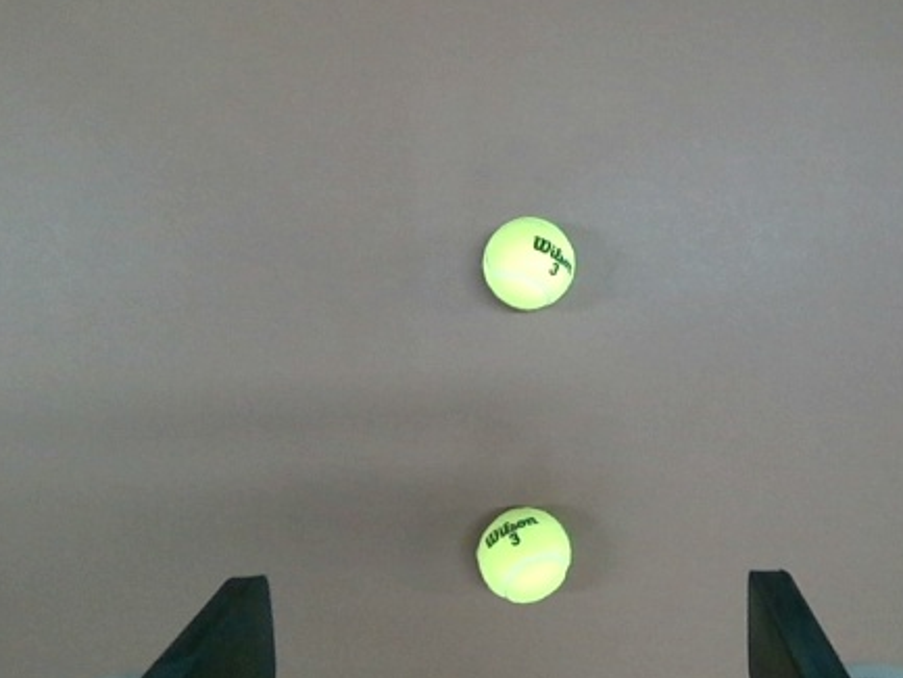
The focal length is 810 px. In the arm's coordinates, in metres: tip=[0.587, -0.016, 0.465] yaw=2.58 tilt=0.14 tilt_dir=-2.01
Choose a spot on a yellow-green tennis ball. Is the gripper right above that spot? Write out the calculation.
Yellow-green tennis ball: pixel (524, 555)
Going straight down, the gripper lands at: (555, 383)
Gap right in the picture ≈ -0.023 m
Gap up in the picture ≈ -0.117 m
Picture right, in the arm's axes = (cos(yaw), sin(yaw)) = (cos(2.58), sin(2.58)) = (-0.846, 0.533)
Picture up, in the arm's axes = (-sin(yaw), cos(yaw)) = (-0.533, -0.846)
Move = gap right × picture right + gap up × picture up = -0.023 × (-0.846, 0.533) + (-0.117) × (-0.533, -0.846) = (0.082, 0.087) m
New position = tip + move = (0.587, -0.016) + (0.082, 0.087) = (0.669, 0.071) m
Distance to move = √(0.082² + 0.087²) = 0.120 m
Lined up (within 0.02 m)? 0.120 ≥ 0.02, so no
